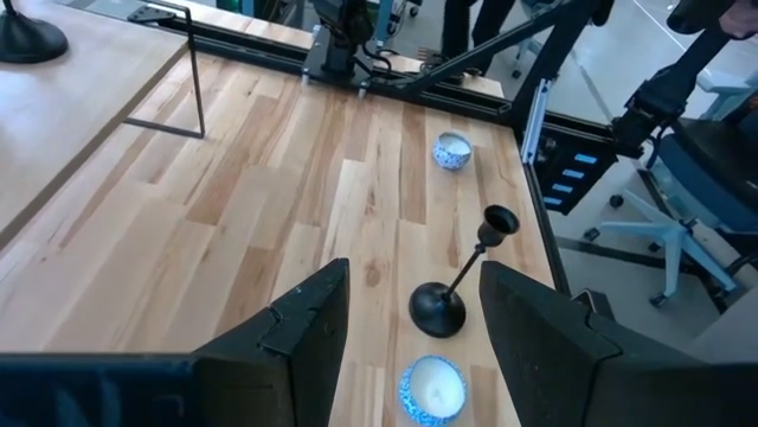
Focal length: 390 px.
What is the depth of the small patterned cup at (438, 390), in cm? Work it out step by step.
True size ≈ 6.6 cm
Endpoints: (399, 390), (466, 390)
Apparent size = 466 - 399 = 67 px
Depth = focal length * true size / apparent size = 390 * 6.6 / 67 = 38.4 cm
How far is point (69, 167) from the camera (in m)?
0.301
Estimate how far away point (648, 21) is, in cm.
479.0
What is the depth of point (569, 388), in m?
0.065
